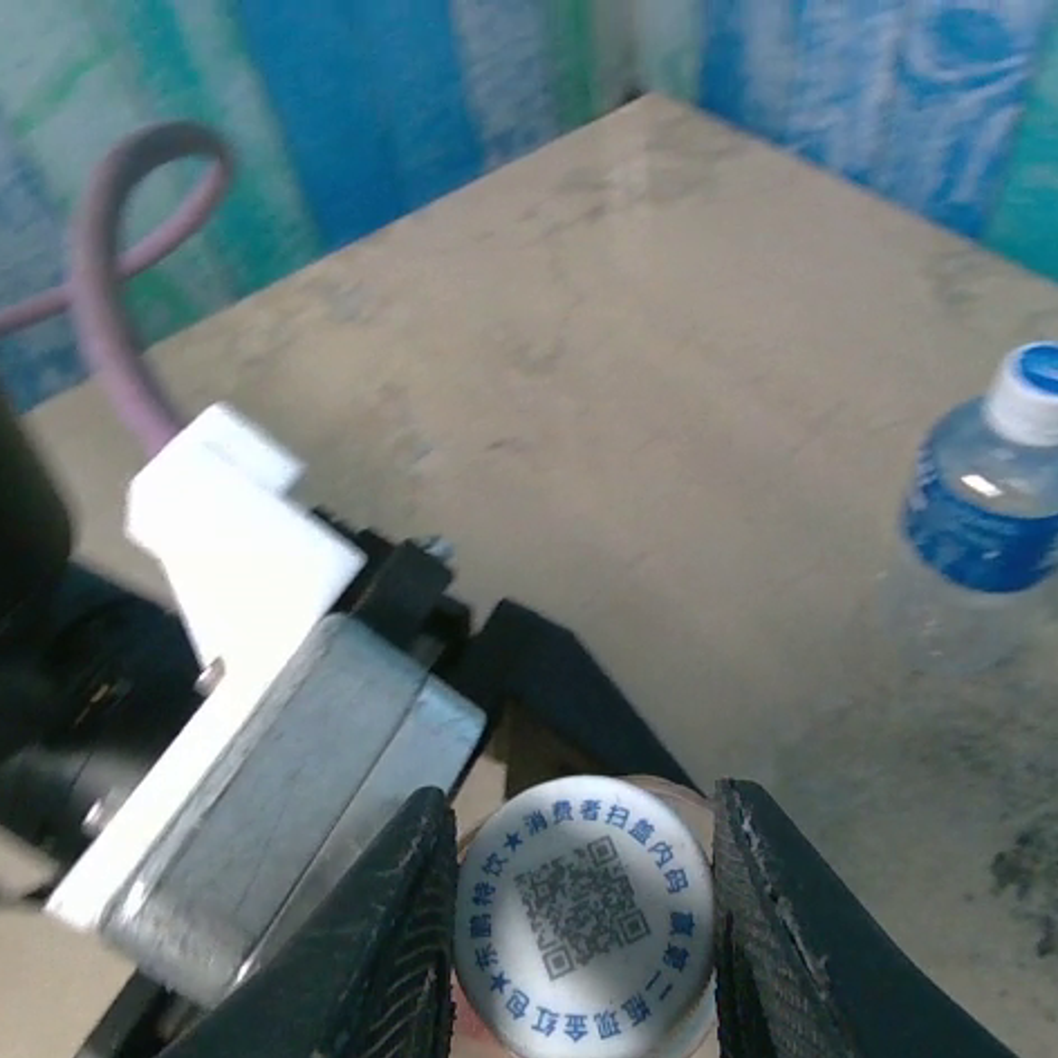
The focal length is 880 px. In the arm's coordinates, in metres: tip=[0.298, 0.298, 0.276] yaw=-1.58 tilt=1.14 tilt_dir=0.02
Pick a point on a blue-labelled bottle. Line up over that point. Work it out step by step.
Blue-labelled bottle: pixel (1009, 480)
Where the gripper would land: (587, 832)
Gap right in the picture ≈ 0.135 m
Gap up in the picture ≈ 0.169 m
Picture right, in the arm's axes = (cos(yaw), sin(yaw)) = (cos(-1.58), sin(-1.58)) = (-0.009, -1.000)
Picture up, in the arm's axes = (-sin(yaw), cos(yaw)) = (1.000, -0.009)
Move = gap right * picture right + gap up * picture up = 0.135 * (-0.009, -1.000) + 0.169 * (1.000, -0.009) = (0.168, -0.137) m
Goal = tip + move = (0.298, 0.298) + (0.168, -0.137) = (0.466, 0.161) m
Length of the move = sqrt(0.168^2 + (-0.137)^2) = 0.217 m
Lined up already (within 0.02 m)? 0.217 >= 0.02, so no
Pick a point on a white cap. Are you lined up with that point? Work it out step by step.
White cap: pixel (1045, 391)
Where the gripper would land: (587, 832)
Gap right in the picture ≈ 0.139 m
Gap up in the picture ≈ 0.177 m
Picture right, in the arm's axes = (cos(yaw), sin(yaw)) = (cos(-1.58), sin(-1.58)) = (-0.009, -1.000)
Picture up, in the arm's axes = (-sin(yaw), cos(yaw)) = (1.000, -0.009)
Move = gap right * picture right + gap up * picture up = 0.139 * (-0.009, -1.000) + 0.177 * (1.000, -0.009) = (0.176, -0.141) m
Goal = tip + move = (0.298, 0.298) + (0.176, -0.141) = (0.474, 0.157) m
Length of the move = sqrt(0.176^2 + (-0.141)^2) = 0.226 m
Lined up (within 0.02 m)? 0.226 >= 0.02, so no
